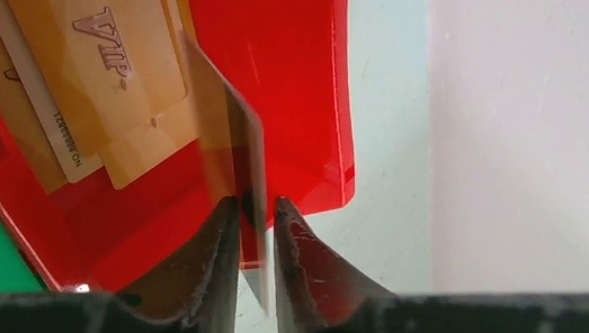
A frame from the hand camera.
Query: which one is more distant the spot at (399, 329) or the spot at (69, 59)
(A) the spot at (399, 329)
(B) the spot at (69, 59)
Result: B
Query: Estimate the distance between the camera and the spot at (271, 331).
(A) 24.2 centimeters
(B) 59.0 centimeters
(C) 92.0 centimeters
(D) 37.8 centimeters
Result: D
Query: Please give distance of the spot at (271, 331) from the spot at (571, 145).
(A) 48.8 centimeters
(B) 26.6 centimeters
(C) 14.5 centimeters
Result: B
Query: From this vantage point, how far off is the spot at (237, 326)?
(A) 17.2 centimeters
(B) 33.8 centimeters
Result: B
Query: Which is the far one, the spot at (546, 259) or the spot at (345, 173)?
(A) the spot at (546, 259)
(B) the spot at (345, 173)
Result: A
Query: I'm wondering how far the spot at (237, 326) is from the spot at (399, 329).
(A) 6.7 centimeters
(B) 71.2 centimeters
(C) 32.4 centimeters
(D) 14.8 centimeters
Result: C
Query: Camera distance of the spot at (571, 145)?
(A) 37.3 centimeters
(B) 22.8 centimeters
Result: A
